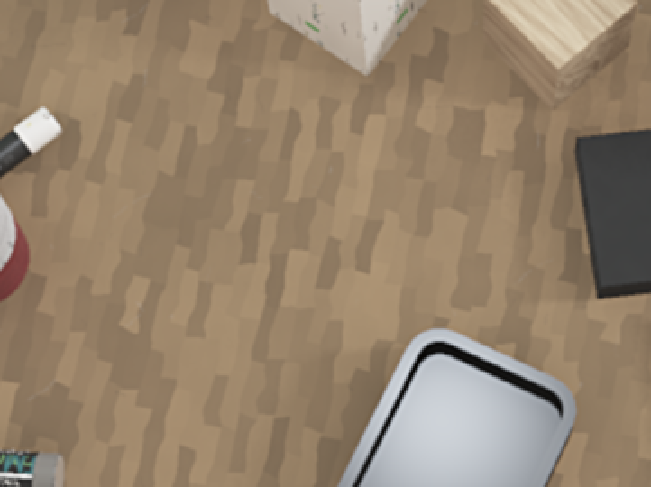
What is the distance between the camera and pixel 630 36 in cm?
114.9

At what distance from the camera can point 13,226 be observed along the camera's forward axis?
110.4 centimetres

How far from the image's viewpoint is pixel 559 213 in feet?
3.72

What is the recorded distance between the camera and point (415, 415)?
3.601 feet

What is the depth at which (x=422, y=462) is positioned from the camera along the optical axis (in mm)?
1089

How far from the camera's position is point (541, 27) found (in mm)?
1104

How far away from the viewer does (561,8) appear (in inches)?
43.59
